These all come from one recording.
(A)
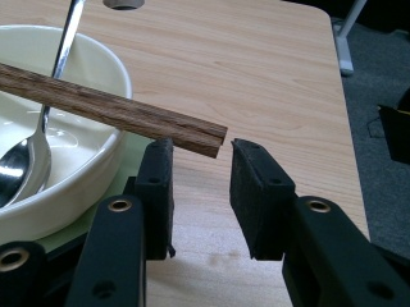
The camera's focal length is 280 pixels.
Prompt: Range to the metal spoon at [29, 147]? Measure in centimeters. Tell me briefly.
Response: Roughly 13.9 centimetres.

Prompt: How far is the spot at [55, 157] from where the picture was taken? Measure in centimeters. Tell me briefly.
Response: Its depth is about 16.7 centimetres.

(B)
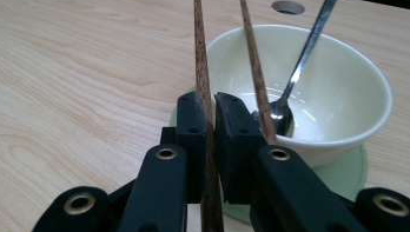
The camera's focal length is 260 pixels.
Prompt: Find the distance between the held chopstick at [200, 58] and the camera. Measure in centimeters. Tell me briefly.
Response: 14.2 centimetres from the camera.

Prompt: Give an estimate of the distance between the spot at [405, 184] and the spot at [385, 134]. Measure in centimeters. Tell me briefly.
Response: 4.7 centimetres

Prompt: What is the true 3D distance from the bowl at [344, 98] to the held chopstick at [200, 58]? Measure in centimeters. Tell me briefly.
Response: About 12.3 centimetres.

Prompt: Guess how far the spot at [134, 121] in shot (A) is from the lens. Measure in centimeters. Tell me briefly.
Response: I'd say 10.2 centimetres.

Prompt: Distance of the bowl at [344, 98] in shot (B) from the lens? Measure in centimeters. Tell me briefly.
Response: I'd say 19.9 centimetres.

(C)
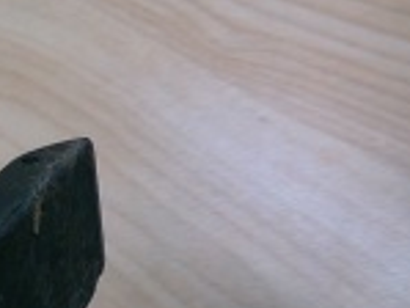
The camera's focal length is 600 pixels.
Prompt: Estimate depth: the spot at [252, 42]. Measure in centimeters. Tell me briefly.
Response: 18.0 centimetres from the camera.

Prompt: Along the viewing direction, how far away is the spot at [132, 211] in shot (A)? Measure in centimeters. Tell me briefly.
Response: I'd say 6.6 centimetres.

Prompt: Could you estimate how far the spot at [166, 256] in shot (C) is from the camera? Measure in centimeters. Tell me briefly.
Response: Approximately 14.4 centimetres.

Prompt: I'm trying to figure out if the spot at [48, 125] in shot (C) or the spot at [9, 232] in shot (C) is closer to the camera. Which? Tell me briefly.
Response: The spot at [9, 232] in shot (C) is nearer the lens.

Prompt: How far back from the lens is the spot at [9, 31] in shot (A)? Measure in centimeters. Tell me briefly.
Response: Depth: 14.6 centimetres.

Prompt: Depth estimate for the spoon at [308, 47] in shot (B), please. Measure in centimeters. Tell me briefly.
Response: Looks like 20.4 centimetres.

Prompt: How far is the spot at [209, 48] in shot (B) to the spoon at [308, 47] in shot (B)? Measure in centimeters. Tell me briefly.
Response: Best guess: 8.0 centimetres.

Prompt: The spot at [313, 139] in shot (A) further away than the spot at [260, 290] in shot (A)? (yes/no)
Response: Yes.

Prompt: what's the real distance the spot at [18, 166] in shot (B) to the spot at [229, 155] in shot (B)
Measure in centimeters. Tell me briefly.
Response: Best guess: 19.1 centimetres.

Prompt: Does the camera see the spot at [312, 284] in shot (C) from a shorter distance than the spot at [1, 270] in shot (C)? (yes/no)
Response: No.

